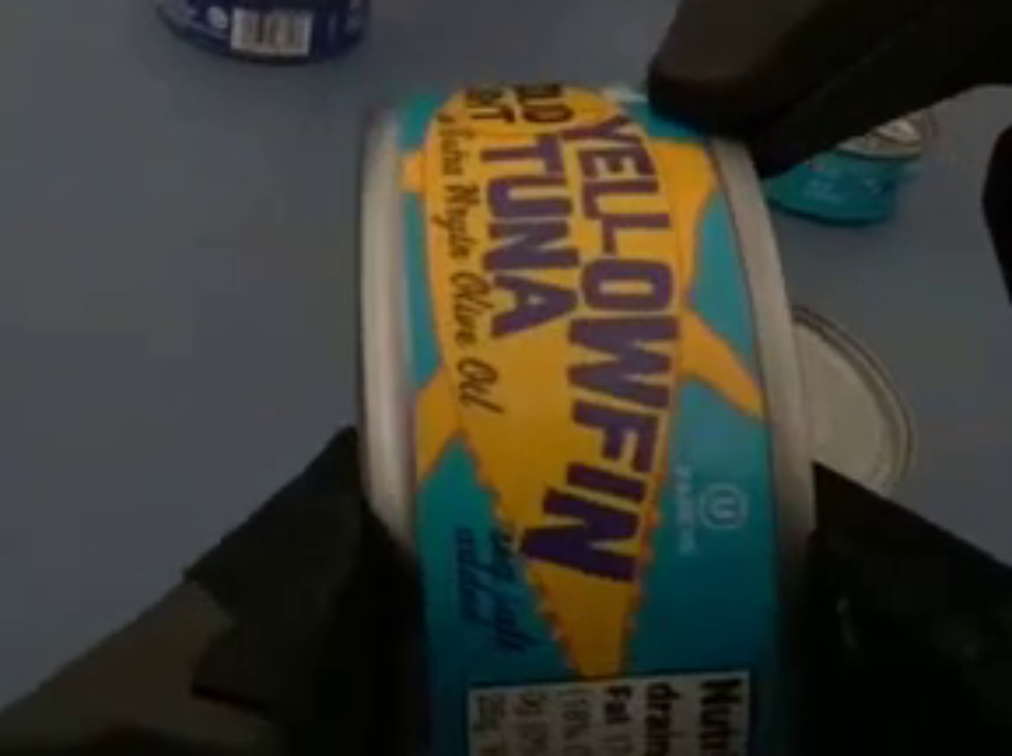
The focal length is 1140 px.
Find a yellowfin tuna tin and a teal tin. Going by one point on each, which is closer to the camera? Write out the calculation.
Yellowfin tuna tin: pixel (586, 435), depth ≈ 8.9 cm
Teal tin: pixel (842, 187), depth ≈ 41.7 cm
Depths: 8.9 < 41.7
Closer to the camera: yellowfin tuna tin
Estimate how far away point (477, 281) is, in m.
0.093
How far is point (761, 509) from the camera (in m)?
0.087
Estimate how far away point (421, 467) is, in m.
0.089
